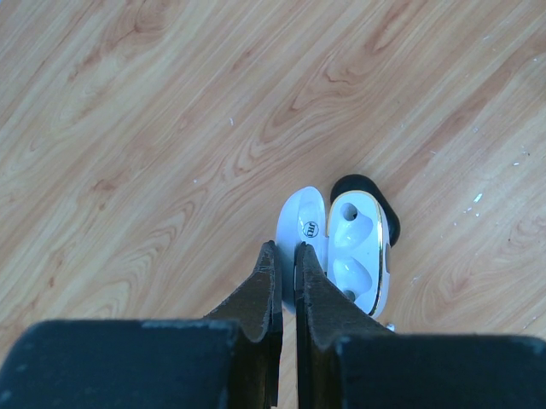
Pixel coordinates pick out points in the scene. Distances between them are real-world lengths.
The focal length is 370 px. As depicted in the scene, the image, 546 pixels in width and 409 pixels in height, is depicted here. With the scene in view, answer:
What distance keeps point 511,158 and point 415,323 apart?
0.495 feet

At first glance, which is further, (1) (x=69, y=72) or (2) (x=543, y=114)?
(1) (x=69, y=72)

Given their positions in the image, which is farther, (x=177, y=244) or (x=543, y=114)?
(x=177, y=244)

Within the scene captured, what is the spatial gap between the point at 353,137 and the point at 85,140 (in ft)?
0.876

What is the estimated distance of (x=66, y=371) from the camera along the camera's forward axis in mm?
32

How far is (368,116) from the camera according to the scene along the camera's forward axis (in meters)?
0.308

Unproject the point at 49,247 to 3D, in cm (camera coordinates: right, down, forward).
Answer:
(-22.9, 4.4, 38.9)

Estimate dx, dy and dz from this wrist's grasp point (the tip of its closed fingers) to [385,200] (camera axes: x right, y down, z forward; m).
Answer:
(0.082, -0.022, 0.139)

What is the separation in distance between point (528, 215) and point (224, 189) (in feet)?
0.824

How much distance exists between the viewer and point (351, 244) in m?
0.147

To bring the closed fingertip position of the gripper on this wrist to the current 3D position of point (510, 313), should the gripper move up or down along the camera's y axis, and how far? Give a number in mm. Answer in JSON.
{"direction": "down", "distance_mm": 65}

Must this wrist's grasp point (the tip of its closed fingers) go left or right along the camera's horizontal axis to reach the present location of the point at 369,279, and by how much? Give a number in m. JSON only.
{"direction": "right", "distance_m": 0.030}

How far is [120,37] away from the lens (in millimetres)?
376

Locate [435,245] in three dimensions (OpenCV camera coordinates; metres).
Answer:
(0.131, 0.033, 0.289)

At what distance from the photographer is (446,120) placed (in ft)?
0.953

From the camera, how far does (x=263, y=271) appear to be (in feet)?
0.360

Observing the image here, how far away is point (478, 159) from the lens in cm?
28.3

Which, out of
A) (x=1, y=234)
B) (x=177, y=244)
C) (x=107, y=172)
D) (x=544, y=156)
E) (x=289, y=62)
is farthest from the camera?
(x=1, y=234)

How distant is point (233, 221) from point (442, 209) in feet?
0.586

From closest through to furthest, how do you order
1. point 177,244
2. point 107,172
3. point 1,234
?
point 177,244 < point 107,172 < point 1,234

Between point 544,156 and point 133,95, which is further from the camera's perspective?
point 133,95

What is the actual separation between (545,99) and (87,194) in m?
0.417

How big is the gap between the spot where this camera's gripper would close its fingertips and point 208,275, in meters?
0.208

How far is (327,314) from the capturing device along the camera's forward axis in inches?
3.13

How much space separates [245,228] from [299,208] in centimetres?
19.3

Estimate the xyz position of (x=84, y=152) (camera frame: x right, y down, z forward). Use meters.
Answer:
(-0.190, -0.053, 0.382)

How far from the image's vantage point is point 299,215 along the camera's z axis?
14.3 cm
